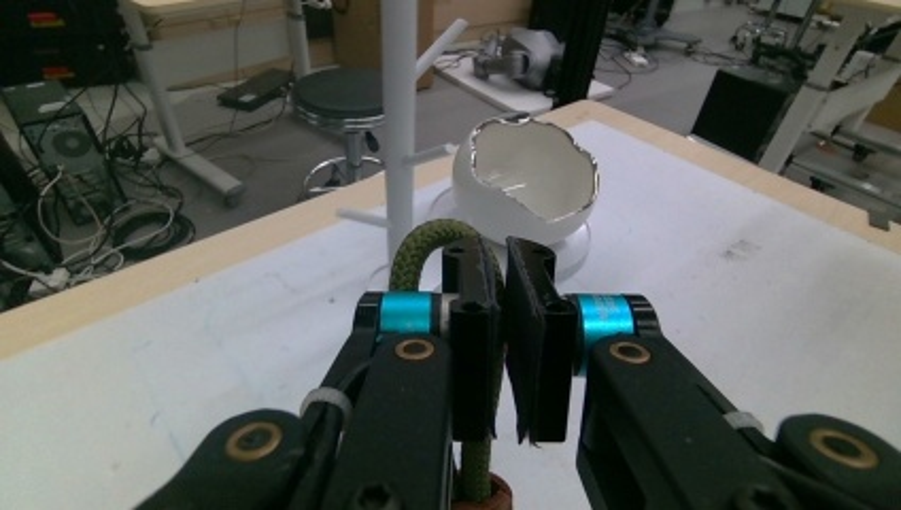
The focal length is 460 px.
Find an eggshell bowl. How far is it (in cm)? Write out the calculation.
Pixel: (528, 175)
Endpoints: (453, 175), (597, 182)
Span in the image = √((597 - 453)² + (182 - 175)²) = 144 px
True span ≈ 13.6 cm
Distance = focal length × true span / span in the image = 460 × 13.6 / 144 = 43.4 cm
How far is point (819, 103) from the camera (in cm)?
175.3
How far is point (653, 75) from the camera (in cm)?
302.0
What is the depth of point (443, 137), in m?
2.076
